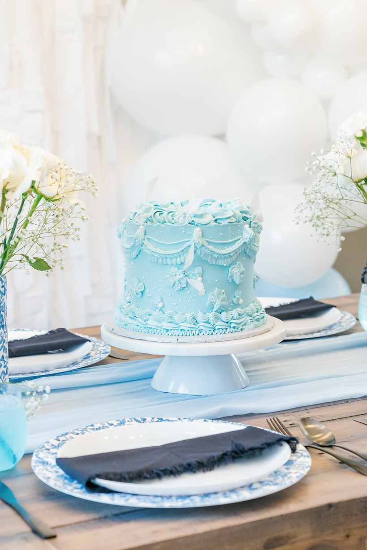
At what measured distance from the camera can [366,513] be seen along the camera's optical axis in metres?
0.69

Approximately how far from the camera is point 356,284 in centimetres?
391

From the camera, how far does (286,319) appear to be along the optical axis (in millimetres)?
1604

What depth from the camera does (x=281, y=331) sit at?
1.17 m

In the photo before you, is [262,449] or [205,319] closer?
[262,449]

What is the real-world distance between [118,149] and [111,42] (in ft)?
1.93

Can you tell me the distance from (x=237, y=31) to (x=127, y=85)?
2.05ft

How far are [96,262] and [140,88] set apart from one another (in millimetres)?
1012

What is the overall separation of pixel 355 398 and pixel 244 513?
1.66ft

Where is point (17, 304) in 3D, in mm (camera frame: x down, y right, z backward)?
(158, -896, -2996)

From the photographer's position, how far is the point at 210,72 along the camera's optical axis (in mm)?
2730

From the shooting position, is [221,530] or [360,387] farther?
[360,387]

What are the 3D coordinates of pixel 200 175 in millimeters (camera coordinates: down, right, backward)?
(-482, 81, -2699)

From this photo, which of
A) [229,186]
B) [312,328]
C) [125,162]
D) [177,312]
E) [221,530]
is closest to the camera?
[221,530]

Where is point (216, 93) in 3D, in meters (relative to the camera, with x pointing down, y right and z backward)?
(-0.92, 0.16, -2.80)

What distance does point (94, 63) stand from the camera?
313 centimetres

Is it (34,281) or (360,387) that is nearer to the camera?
(360,387)

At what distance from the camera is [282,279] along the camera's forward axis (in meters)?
2.84

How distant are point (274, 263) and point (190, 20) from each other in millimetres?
1267

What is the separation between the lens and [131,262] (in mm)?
1238

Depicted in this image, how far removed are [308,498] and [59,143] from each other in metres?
2.69

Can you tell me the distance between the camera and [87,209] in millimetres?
3158

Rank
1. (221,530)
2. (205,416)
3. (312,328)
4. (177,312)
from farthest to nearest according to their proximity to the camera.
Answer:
1. (312,328)
2. (177,312)
3. (205,416)
4. (221,530)
